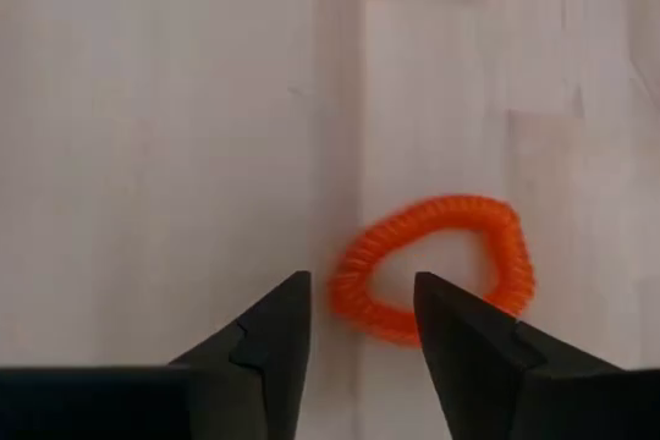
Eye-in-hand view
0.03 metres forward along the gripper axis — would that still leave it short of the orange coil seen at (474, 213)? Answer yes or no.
No
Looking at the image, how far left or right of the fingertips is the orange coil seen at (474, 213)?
The arm's lateral step to align the jaws with the orange coil seen at (474, 213) is 31 millimetres to the right.
